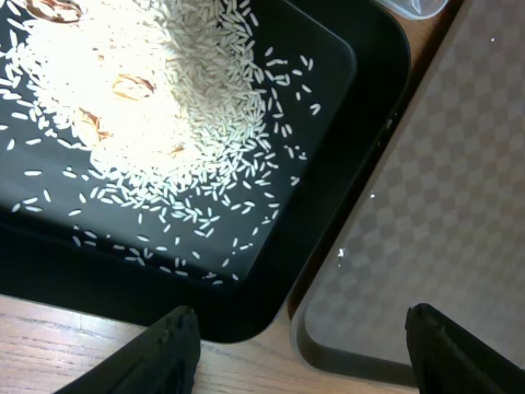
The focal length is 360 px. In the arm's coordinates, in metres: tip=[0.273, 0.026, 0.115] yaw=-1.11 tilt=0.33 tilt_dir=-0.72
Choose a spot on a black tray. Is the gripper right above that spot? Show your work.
Black tray: pixel (16, 258)
Going straight down, the gripper lands at: (233, 188)
Error right in the image ≈ -0.108 m
Error up in the image ≈ -0.022 m
Image right, in the arm's axes = (cos(yaw), sin(yaw)) = (cos(-1.11), sin(-1.11)) = (0.445, -0.896)
Image up, in the arm's axes = (-sin(yaw), cos(yaw)) = (0.896, 0.445)
Move = error right × image right + error up × image up = -0.108 × (0.445, -0.896) + (-0.022) × (0.896, 0.445) = (-0.068, 0.087) m
New position = tip + move = (0.273, 0.026) + (-0.068, 0.087) = (0.205, 0.113) m
Length of the move = √((-0.068)² + 0.087²) = 0.110 m
Lined up (within 0.02 m)? 0.110 ≥ 0.02, so no
